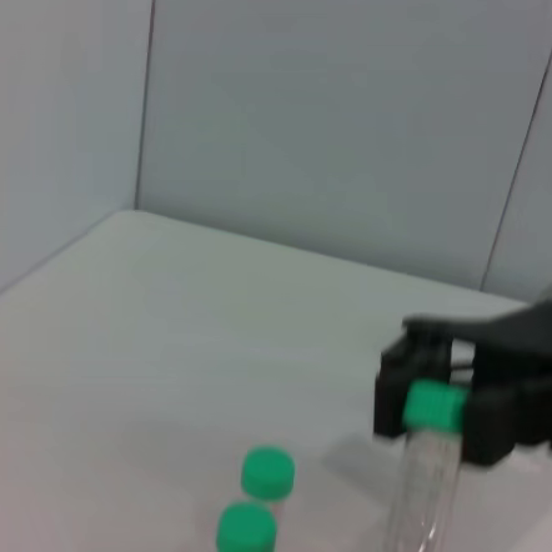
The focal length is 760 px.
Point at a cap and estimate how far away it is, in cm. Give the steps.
Pixel: (245, 530)
Endpoints: (219, 527), (276, 527)
Size in pixels = 276 - 219 = 57 px
True size ~ 2.1 cm
Distance from the camera = focal length * true size / size in pixels = 760 * 2.1 / 57 = 28.0 cm
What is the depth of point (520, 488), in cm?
51.1
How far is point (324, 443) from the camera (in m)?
0.521
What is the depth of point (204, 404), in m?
0.540
